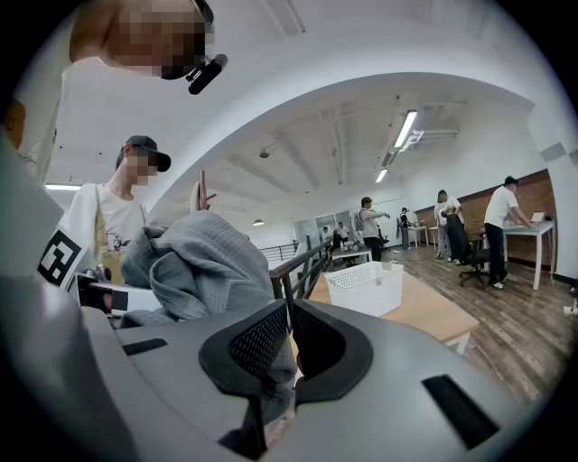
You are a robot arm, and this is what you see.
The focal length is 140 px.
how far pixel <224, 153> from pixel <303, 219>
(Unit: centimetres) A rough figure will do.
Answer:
521
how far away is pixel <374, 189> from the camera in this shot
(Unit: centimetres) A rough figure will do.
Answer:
529
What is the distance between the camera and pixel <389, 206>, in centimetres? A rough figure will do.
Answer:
505
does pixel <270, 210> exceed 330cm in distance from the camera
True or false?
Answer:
True
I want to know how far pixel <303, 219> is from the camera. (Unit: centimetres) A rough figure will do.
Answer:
618
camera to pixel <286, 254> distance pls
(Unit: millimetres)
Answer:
6273
